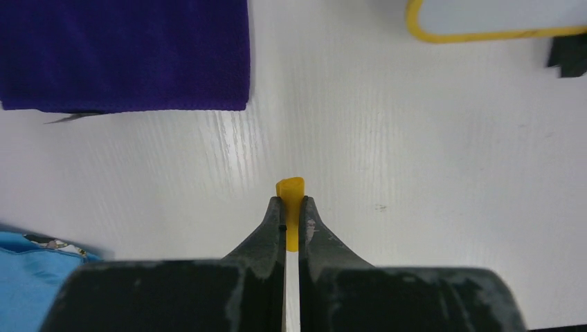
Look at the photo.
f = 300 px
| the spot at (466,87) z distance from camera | 19.4 centimetres |
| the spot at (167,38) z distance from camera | 16.6 centimetres |
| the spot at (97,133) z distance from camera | 19.6 centimetres |
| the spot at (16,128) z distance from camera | 19.4 centimetres |
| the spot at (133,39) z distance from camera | 16.7 centimetres |
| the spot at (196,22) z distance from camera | 16.4 centimetres |
